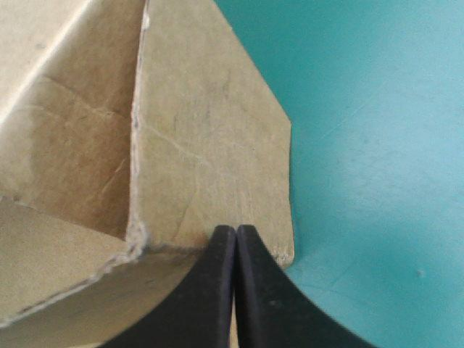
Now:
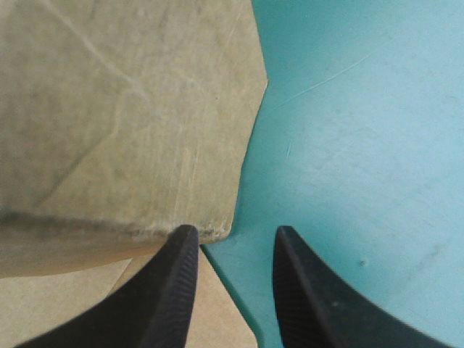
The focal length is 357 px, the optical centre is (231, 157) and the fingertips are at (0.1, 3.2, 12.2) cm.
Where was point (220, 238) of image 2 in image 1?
[287, 262]
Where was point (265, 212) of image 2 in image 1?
[322, 240]
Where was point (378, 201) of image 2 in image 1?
[420, 215]
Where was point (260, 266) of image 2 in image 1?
[329, 292]
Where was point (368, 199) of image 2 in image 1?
[411, 214]
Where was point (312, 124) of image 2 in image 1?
[345, 156]
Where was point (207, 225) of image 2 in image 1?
[272, 251]
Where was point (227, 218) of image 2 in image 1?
[288, 244]
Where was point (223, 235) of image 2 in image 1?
[288, 259]
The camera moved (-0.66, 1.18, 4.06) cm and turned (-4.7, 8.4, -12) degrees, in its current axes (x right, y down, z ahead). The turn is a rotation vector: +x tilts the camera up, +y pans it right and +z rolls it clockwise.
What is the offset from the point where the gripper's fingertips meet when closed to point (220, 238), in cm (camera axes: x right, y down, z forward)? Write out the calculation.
Match in image 1: (287, 262)
Lens distortion: small
With the camera's turn undone = (287, 262) rotated by (4.7, -8.4, 12) degrees = (215, 234)
Shift in x = 215 - 220 = -5 px, too small to triangulate
Depth by eye ≈ 20.8 cm
Right of the camera = (x - centre x) × depth / focal length = (220 - 231) × 20.8 / 357 = -0.6 cm
Down from the camera = (y - centre y) × depth / focal length = (238 - 157) × 20.8 / 357 = 4.7 cm
From the fingertips = (right, down, depth) - fingertips = (-0.6, 4.7, 20.8) - (0.1, 3.2, 12.2) = (-0.7, 1.5, 8.6) cm
Would the fingertips close on that exact spot? no
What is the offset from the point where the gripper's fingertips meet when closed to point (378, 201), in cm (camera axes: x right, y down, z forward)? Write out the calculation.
Match in image 1: (420, 215)
Lens distortion: small
With the camera's turn undone = (420, 215) rotated by (4.7, -8.4, 12) degrees = (344, 213)
Shift in x = 344 - 378 = -34 px
Pixels from centre = 344 - 231 = 113 px
Depth = (focal length × move right - pixels from centre × move ahead) / shift = (357 × (-0.66) - 113 × 4.06) / (-34) = (-235.62 - 458.78) / (-34) = -694.4 / (-34) = 20.4 cm
Right of the camera = (x - centre x) × depth / focal length = (378 - 231) × 20.4 / 357 = 8.4 cm
Down from the camera = (y - centre y) × depth / focal length = (201 - 157) × 20.4 / 357 = 2.5 cm
From the fingertips = (right, down, depth) - fingertips = (8.4, 2.5, 20.4) - (0.1, 3.2, 12.2) = (8.3, -0.7, 8.2) cm
Would the fingertips close on that exact spot? no
